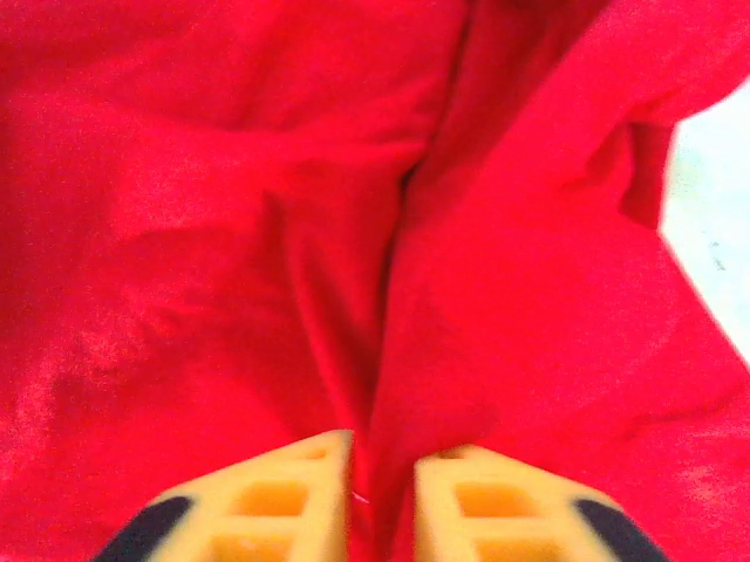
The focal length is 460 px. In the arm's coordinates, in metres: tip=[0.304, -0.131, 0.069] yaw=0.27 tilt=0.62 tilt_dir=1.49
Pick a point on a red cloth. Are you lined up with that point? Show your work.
Red cloth: pixel (298, 219)
Going straight down, the gripper lands at: (348, 392)
Gap right in the image ≈ -0.015 m
Gap up in the image ≈ 0.052 m
Image right, in the arm's axes = (cos(yaw), sin(yaw)) = (cos(0.27), sin(0.27)) = (0.964, 0.267)
Image up, in the arm's axes = (-sin(yaw), cos(yaw)) = (-0.267, 0.964)
Move = gap right × image right + gap up × image up = -0.015 × (0.964, 0.267) + 0.052 × (-0.267, 0.964) = (-0.028, 0.046) m
New position = tip + move = (0.304, -0.131) + (-0.028, 0.046) = (0.276, -0.085) m
Distance to move = √((-0.028)² + 0.046²) = 0.054 m
Lined up (within 0.02 m)? 0.054 ≥ 0.02, so no
